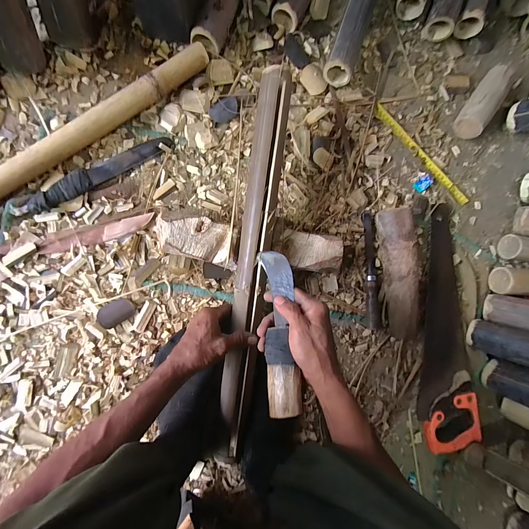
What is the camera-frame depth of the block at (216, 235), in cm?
50.5
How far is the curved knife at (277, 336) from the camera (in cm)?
40.1
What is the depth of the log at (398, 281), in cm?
55.5
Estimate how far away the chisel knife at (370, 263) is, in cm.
57.4
